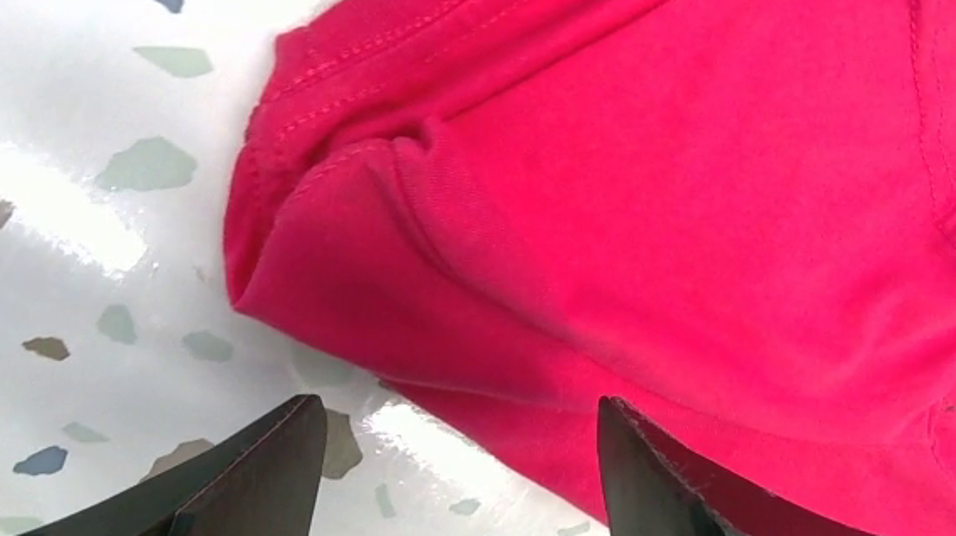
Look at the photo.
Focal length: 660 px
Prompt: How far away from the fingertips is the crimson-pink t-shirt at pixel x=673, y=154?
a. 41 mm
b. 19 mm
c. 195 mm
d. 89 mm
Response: d. 89 mm

